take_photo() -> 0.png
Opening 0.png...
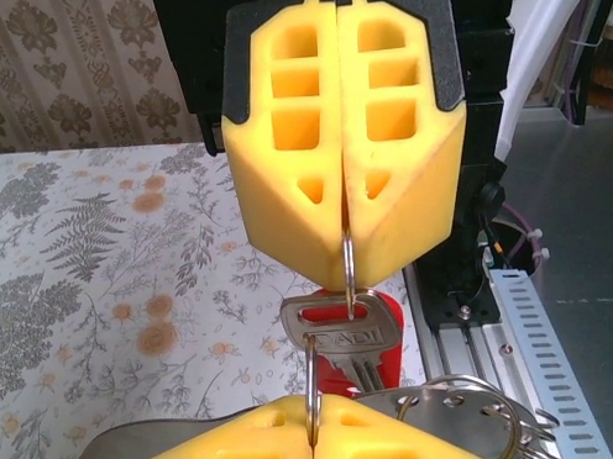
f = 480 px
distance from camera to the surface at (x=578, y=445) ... 0.383 m.
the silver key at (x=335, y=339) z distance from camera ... 0.107 m.
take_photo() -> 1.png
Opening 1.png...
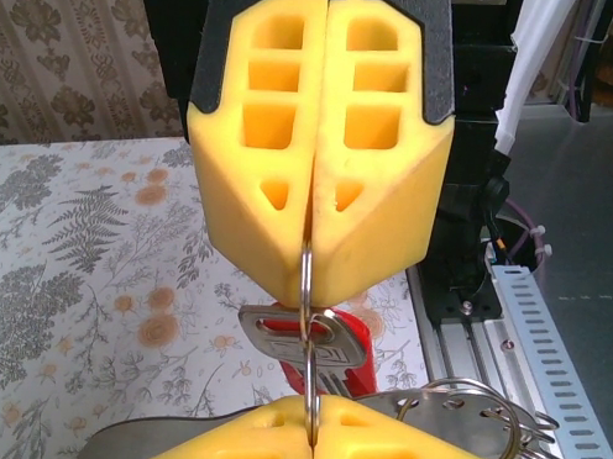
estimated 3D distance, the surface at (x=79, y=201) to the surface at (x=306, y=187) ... 0.617 m.
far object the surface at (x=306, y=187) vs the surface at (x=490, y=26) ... The surface at (x=490, y=26).
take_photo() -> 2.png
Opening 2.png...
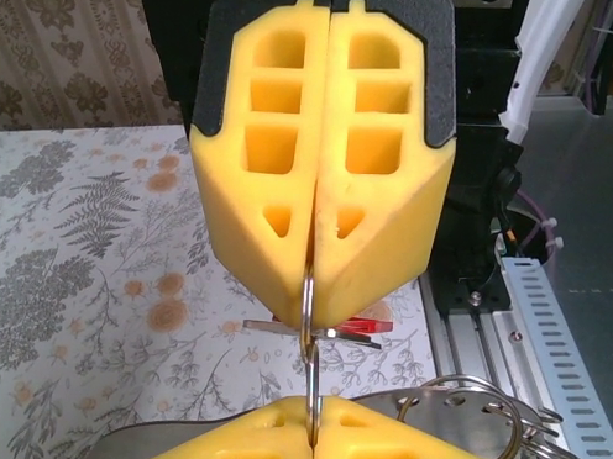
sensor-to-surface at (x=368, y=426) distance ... 0.076 m.
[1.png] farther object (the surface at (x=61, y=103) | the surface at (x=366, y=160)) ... The surface at (x=61, y=103).
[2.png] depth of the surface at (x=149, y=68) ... 0.734 m.
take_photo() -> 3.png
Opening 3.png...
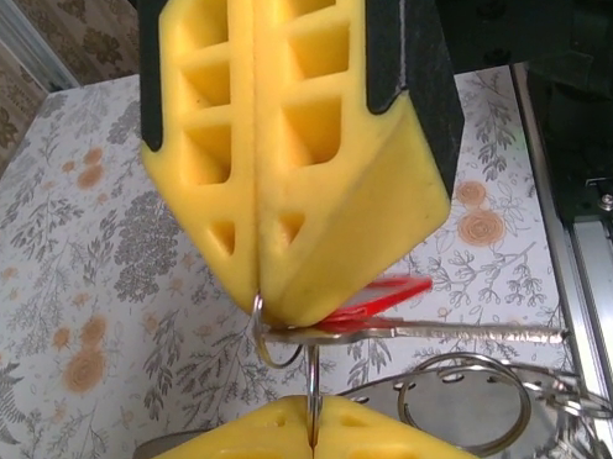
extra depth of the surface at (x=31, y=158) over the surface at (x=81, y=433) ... 0.286 m.
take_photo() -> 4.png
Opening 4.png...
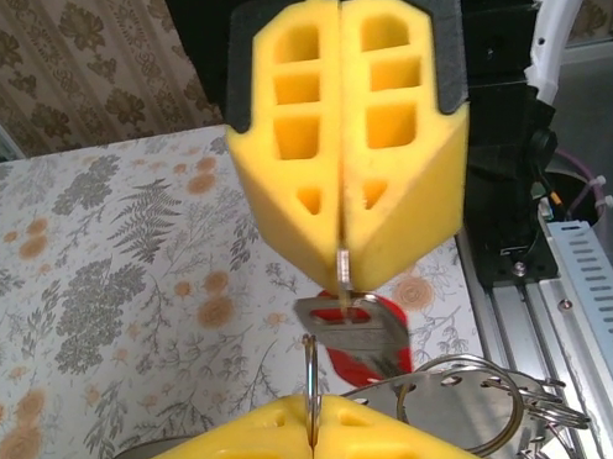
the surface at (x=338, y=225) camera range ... 0.091 m.
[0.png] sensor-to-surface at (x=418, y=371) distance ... 0.438 m.
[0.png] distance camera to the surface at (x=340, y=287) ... 0.092 m.
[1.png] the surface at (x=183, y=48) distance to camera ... 0.137 m.
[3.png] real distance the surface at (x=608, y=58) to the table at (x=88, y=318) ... 0.518 m.
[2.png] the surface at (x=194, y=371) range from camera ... 0.435 m.
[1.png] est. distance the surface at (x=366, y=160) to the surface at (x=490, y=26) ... 0.079 m.
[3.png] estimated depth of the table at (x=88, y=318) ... 0.501 m.
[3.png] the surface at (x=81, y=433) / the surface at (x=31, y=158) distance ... 0.457 m.
